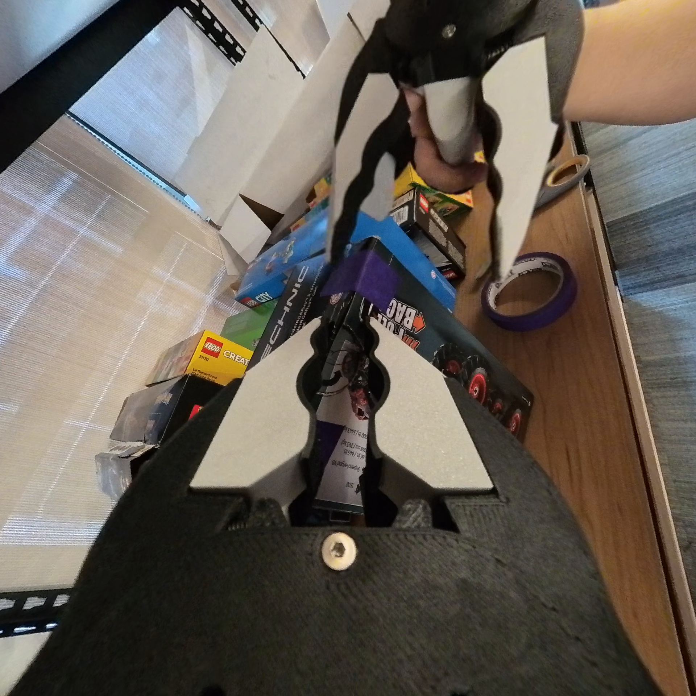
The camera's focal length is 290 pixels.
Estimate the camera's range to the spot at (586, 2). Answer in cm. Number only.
121.9
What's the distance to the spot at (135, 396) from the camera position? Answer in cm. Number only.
43.2
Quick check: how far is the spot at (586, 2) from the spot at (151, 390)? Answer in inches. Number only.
83.6
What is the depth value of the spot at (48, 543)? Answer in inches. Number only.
16.1
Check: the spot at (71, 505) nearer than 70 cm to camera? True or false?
true
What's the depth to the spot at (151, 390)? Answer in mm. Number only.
386
